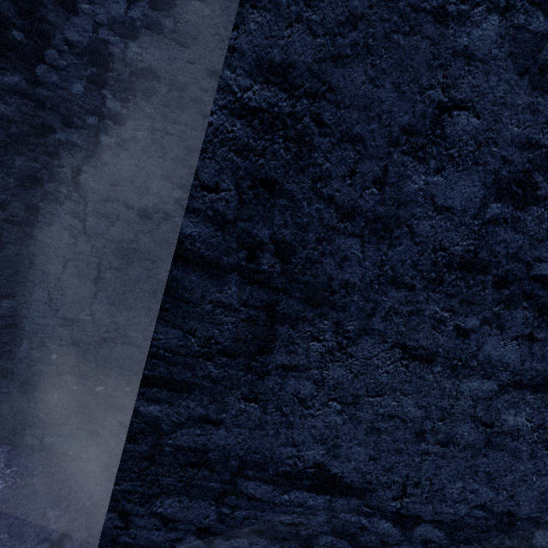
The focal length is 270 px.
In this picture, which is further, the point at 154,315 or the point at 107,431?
the point at 107,431

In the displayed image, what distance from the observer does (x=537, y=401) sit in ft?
4.66

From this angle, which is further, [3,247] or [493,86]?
[3,247]

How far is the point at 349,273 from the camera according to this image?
1.21m

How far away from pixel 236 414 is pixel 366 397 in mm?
640

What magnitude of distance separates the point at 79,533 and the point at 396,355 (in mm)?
4634

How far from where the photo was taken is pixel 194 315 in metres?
1.21

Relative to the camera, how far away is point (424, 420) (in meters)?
1.40

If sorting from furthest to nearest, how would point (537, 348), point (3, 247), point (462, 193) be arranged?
1. point (3, 247)
2. point (537, 348)
3. point (462, 193)

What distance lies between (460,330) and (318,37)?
1388 mm

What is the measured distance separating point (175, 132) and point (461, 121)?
317cm

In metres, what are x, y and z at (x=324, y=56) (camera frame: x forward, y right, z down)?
(1.03, 0.19, -0.82)

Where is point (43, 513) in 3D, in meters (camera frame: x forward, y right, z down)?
(3.48, -2.93, 3.04)

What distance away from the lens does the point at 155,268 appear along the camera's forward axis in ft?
12.0

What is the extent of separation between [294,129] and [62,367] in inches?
180

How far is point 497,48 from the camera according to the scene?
41.6 inches

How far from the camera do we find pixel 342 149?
1102 mm

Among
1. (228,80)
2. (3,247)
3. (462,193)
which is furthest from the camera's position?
(3,247)

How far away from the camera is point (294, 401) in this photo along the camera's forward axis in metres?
1.33

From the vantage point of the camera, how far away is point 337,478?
145cm

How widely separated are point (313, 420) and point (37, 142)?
4.22m

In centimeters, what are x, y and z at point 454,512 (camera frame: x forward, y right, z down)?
(155, 102, 135)

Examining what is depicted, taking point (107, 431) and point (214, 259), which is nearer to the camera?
point (214, 259)
